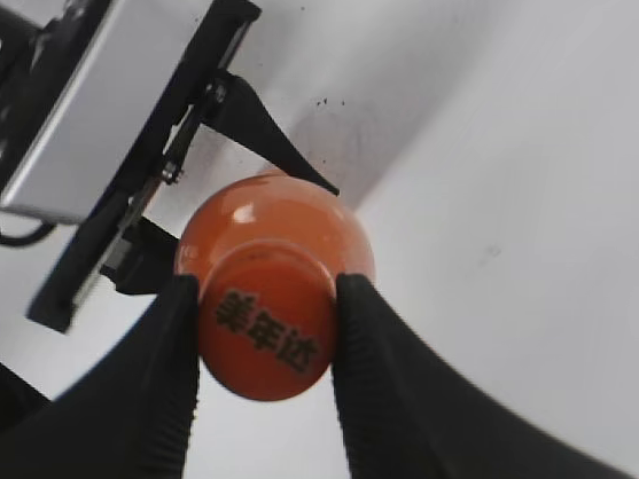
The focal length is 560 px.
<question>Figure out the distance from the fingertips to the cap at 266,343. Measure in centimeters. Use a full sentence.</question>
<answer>The distance from the fingertips to the cap at 266,343 is 0.7 centimetres.</answer>
